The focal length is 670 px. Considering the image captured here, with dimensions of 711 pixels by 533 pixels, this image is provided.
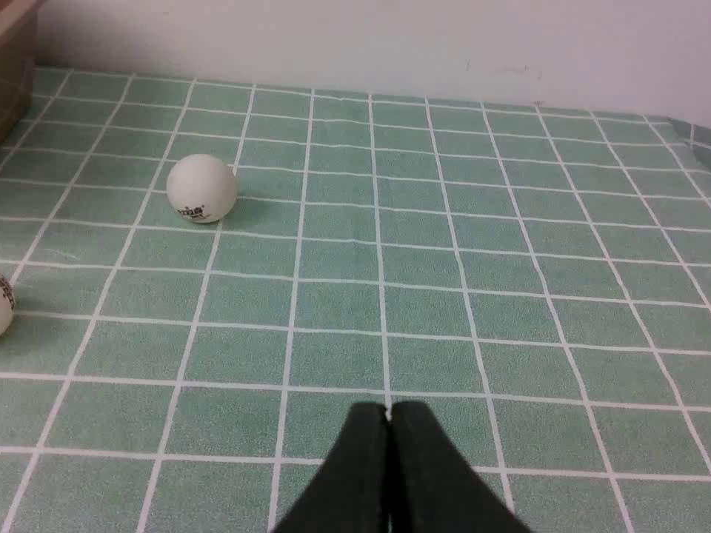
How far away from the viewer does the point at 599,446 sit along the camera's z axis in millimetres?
288

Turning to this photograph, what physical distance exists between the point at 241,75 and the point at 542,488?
40.6cm

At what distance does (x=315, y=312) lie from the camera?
339 millimetres

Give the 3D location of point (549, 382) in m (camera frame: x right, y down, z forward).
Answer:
(0.092, 0.055, 0.315)

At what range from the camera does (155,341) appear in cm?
31.7

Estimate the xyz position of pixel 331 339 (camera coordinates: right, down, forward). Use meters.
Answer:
(-0.012, 0.035, 0.325)

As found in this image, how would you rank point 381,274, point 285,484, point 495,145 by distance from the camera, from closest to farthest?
point 285,484 → point 381,274 → point 495,145

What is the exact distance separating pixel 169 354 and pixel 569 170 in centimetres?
30.2

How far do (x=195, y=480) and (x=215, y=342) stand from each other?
0.243ft

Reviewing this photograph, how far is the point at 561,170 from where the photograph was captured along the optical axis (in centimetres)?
46.6

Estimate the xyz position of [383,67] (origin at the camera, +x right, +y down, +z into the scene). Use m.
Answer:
(0.022, -0.157, 0.533)

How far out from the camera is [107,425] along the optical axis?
279 mm

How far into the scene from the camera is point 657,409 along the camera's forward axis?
0.307 m

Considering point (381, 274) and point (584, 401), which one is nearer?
point (584, 401)

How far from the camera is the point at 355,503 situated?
81 millimetres

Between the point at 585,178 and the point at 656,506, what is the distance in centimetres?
25.2

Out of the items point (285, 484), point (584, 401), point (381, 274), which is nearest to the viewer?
point (285, 484)

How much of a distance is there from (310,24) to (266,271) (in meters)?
0.246

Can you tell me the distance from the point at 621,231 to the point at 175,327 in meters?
0.271

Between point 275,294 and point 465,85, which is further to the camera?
point 465,85

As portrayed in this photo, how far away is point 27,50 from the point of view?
0.437 m

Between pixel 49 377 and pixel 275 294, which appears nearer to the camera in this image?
pixel 49 377

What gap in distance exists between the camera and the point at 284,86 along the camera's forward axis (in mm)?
540
